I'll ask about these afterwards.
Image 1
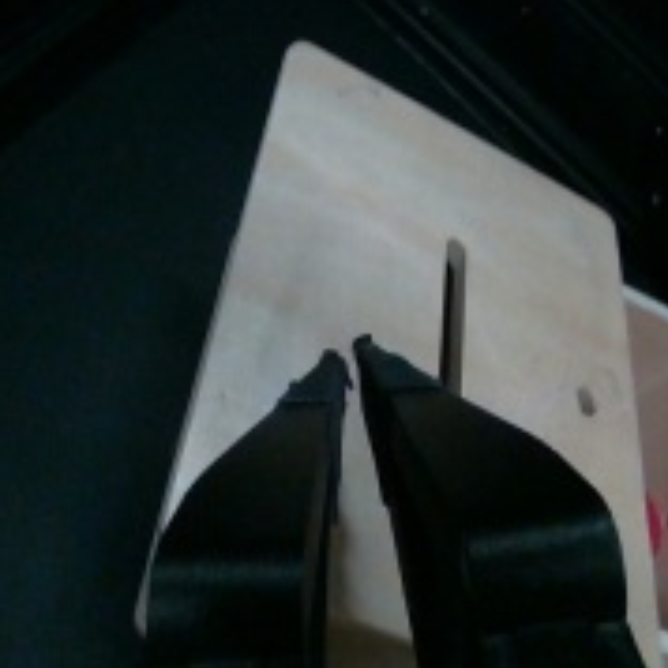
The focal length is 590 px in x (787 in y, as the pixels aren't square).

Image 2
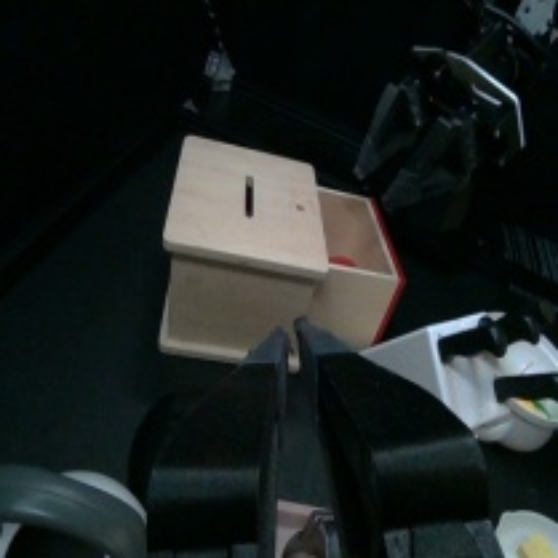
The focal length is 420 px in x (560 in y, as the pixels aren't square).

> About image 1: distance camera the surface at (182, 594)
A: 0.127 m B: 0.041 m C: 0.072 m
C
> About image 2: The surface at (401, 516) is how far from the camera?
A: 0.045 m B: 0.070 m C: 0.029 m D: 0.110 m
B
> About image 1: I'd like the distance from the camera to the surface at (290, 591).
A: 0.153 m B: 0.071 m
B
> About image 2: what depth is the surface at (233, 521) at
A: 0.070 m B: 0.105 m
A
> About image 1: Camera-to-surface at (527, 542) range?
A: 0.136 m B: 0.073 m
B
